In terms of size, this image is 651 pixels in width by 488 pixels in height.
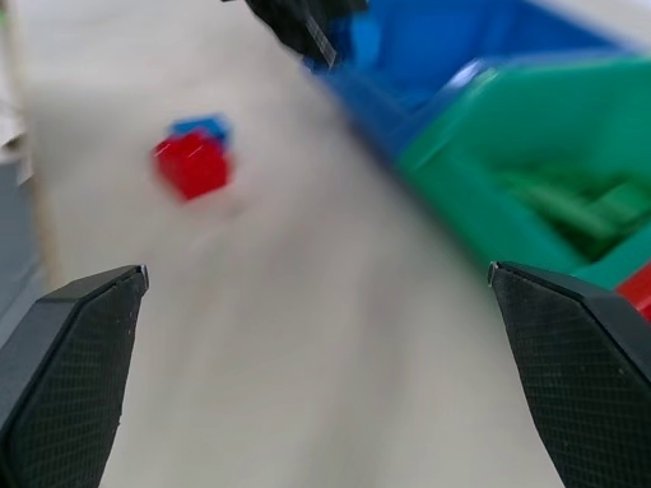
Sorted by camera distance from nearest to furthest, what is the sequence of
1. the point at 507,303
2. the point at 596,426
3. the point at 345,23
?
the point at 596,426 → the point at 507,303 → the point at 345,23

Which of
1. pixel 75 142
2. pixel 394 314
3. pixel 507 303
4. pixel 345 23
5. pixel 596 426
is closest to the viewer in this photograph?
pixel 596 426

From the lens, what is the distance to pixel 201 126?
11.51 inches

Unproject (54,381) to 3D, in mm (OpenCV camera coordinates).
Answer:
(-34, 17, 61)

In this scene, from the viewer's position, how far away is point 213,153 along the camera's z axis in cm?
26.9

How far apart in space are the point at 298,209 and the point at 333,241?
30mm

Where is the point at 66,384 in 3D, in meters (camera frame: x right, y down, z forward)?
(-0.034, 0.019, 0.065)

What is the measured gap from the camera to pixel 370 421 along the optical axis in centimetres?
19.7

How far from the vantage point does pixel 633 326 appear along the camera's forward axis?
0.072 m

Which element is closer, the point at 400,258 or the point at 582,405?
the point at 582,405

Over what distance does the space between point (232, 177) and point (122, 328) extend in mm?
215

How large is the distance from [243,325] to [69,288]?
0.145 m

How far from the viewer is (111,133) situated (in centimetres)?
30.7

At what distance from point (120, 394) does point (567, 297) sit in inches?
2.94

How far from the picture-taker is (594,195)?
0.288 m

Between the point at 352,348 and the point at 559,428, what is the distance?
142 millimetres

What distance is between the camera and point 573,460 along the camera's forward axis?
0.254 feet

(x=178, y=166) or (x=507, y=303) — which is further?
(x=178, y=166)

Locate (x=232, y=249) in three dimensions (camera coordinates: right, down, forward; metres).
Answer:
(-0.047, 0.002, 0.253)

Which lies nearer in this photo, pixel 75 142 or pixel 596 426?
pixel 596 426

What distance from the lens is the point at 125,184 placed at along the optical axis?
276 millimetres

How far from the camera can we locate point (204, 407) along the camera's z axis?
0.623 feet

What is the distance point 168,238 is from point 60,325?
190mm
